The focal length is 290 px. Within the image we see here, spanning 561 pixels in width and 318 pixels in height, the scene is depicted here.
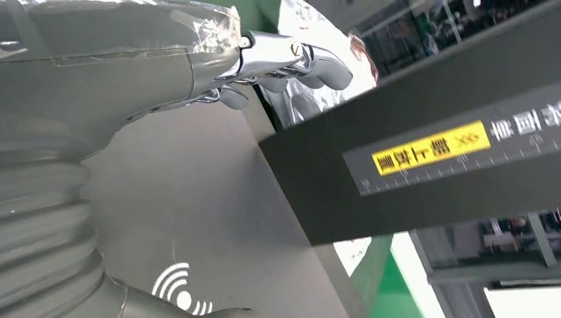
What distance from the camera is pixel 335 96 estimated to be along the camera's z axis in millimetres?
417
